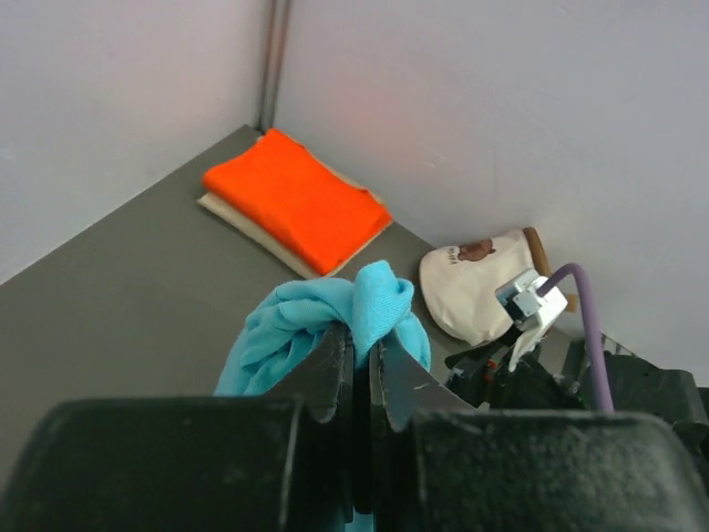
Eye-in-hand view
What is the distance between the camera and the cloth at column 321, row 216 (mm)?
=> Around 673 mm.
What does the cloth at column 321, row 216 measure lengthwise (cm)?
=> Around 24.4 cm.
